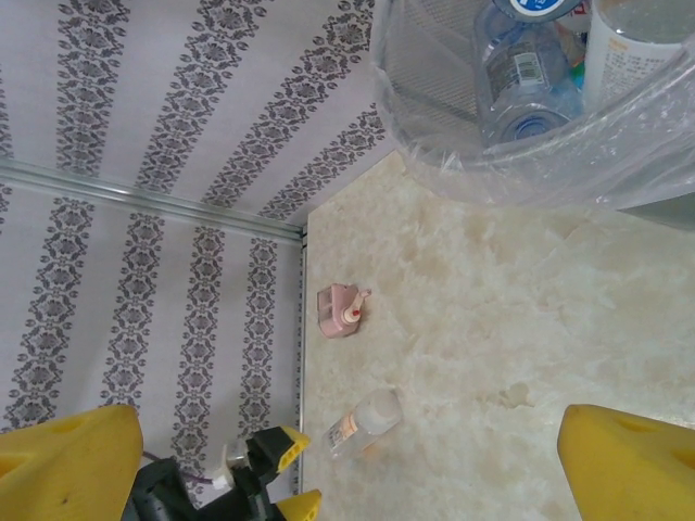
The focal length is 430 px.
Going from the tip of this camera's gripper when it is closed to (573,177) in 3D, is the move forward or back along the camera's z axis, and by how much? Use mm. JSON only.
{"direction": "forward", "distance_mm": 88}

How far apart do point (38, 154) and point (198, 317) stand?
0.42 meters

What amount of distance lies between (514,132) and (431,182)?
5.0 centimetres

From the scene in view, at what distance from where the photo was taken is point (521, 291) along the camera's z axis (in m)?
0.50

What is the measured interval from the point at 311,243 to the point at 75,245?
0.47 meters

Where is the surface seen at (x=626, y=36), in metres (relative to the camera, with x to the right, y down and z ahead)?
(0.113, -0.093, 0.172)

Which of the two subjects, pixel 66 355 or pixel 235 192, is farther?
pixel 235 192

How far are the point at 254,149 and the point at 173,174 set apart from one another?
0.19 meters

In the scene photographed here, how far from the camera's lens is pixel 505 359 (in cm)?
50.0

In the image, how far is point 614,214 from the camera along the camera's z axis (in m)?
0.42

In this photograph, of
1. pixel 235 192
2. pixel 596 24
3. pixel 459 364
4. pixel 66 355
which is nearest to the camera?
pixel 596 24

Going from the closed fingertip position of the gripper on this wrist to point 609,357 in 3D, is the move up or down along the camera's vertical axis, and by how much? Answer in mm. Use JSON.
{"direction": "down", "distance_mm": 53}

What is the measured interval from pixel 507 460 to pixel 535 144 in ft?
1.35

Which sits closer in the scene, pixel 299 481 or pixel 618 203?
pixel 618 203

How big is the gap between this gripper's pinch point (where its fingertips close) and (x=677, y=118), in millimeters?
154

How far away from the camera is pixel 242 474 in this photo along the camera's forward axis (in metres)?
0.50

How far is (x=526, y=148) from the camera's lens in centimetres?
18.6

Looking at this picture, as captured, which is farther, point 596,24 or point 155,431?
point 155,431

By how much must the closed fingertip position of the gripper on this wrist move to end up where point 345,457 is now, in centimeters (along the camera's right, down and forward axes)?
(-0.4, 29.7, 64.1)

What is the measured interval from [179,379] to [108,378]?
0.426 ft

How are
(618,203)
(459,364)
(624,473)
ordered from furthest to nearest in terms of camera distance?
(459,364)
(618,203)
(624,473)

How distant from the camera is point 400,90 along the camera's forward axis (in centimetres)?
29.4

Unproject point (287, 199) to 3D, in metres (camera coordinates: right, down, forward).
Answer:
(-0.133, -0.145, 0.942)

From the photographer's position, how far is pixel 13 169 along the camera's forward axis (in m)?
0.78

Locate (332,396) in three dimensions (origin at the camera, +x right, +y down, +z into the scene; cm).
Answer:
(-2.8, 24.6, 79.9)

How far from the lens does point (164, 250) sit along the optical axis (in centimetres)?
91.1

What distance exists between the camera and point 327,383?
2.710ft
